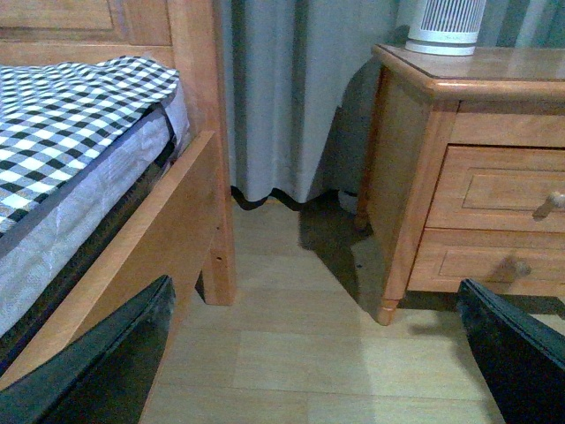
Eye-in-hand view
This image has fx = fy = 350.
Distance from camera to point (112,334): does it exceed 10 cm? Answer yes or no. no
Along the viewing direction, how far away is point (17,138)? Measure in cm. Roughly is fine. 26 cm
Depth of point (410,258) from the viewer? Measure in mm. 601 mm
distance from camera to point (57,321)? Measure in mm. 224 mm
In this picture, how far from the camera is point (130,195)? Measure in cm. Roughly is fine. 35 cm
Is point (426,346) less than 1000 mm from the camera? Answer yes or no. yes
